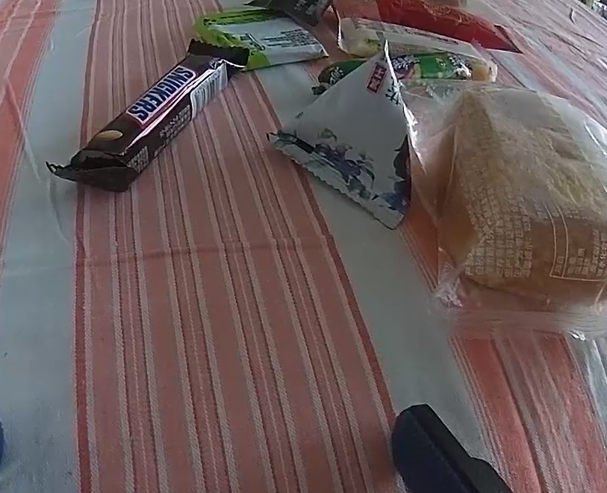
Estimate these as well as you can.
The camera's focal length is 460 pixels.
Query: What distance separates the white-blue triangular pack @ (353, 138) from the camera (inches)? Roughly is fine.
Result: ~6 inches
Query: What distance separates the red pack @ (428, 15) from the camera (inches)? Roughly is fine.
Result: ~10 inches
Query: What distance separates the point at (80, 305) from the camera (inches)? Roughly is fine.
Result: ~5 inches
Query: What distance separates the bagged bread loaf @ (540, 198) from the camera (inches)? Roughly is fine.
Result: ~5 inches
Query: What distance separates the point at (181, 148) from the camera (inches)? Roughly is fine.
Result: ~7 inches
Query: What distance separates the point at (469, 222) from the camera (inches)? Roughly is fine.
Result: ~5 inches
